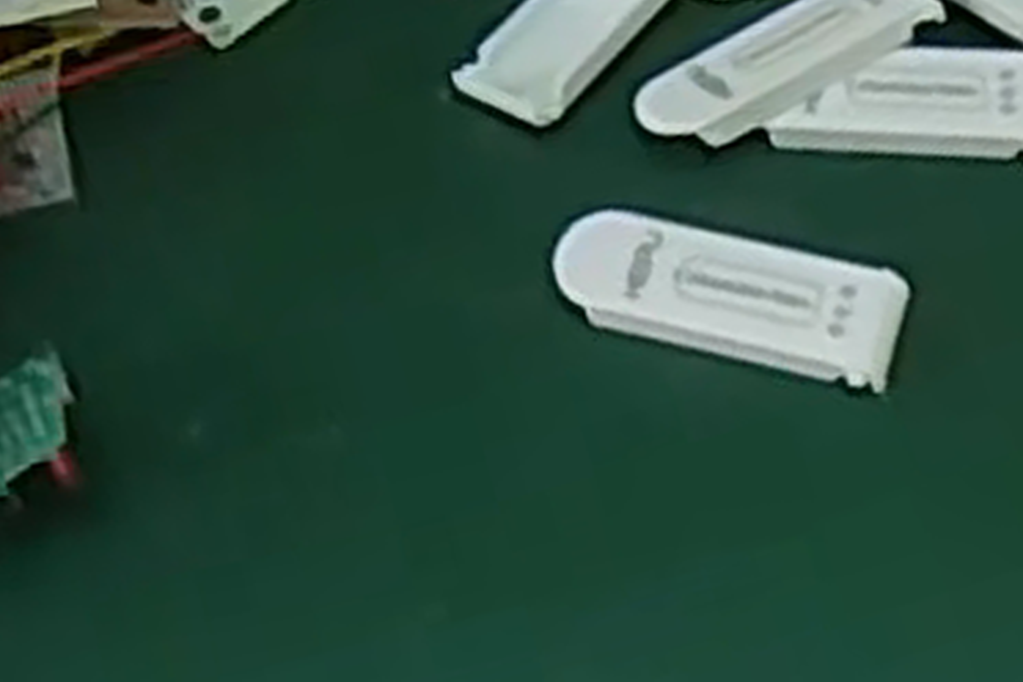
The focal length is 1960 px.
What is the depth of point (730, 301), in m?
0.321
